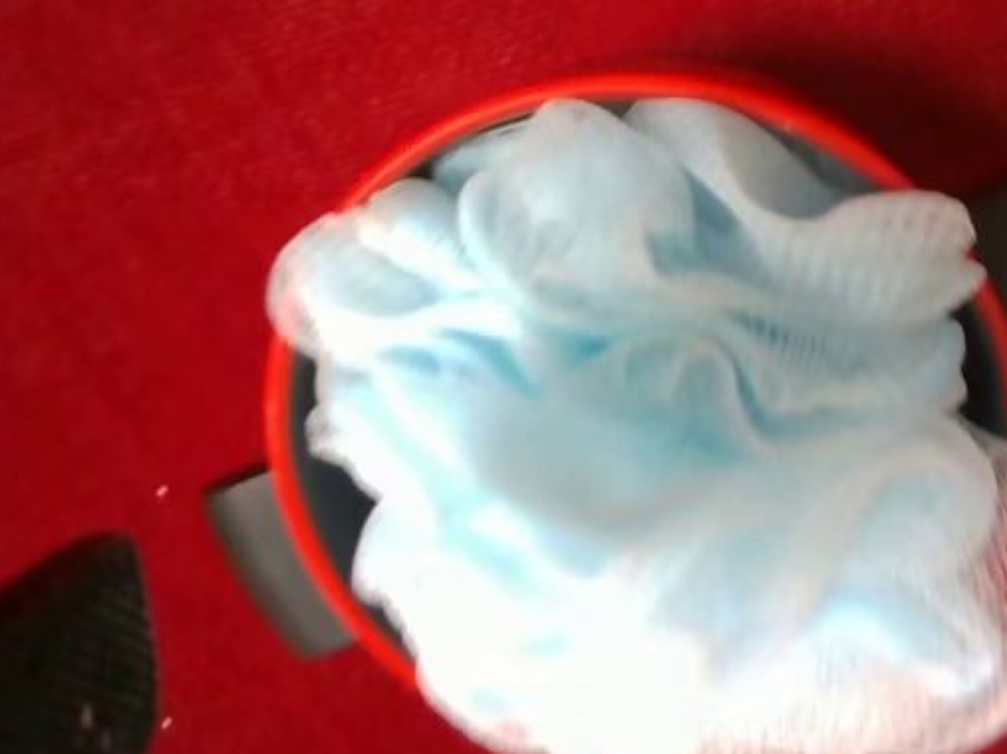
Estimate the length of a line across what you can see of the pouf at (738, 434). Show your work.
Actual size: about 10.3 cm
Opposite edges: (365, 532), (961, 377)
Apparent size = sqrt((961 - 365)^2 + (532 - 377)^2) = 616 px
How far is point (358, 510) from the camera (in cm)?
25.7
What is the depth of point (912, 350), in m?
0.19
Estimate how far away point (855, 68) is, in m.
0.27
